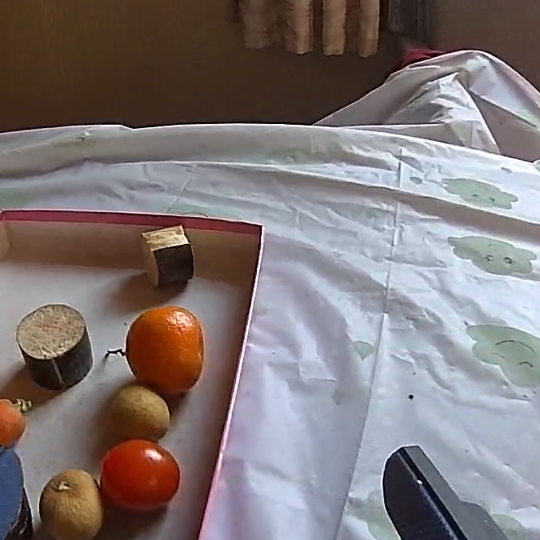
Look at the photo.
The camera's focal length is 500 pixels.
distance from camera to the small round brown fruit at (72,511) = 0.17 m
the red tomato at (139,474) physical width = 0.03 m
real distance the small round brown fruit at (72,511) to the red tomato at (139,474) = 0.03 m
